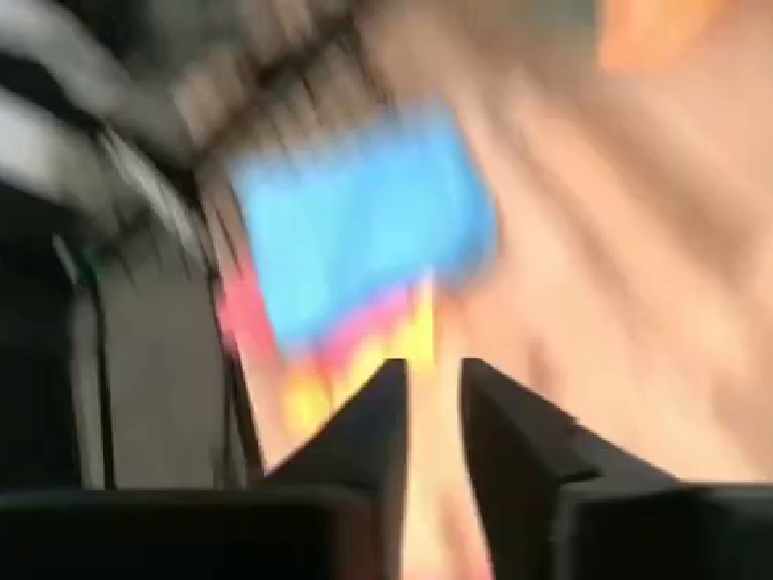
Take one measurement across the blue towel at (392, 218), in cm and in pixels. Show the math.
Real span: about 18.9 cm
Endpoints: (254, 261), (486, 190)
Span in the image = sqrt((486 - 254)^2 + (261 - 190)^2) = 243 px
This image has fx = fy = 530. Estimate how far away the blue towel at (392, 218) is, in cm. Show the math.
Depth = focal length * real span / span in the image = 530 * 18.9 / 243 = 41.2 cm
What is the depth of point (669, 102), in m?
0.356
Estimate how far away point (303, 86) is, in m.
0.601
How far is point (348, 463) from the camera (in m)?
0.064
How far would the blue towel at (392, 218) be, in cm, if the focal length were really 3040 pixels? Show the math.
Depth = focal length * real span / span in the image = 3040 * 18.9 / 243 = 236.4 cm
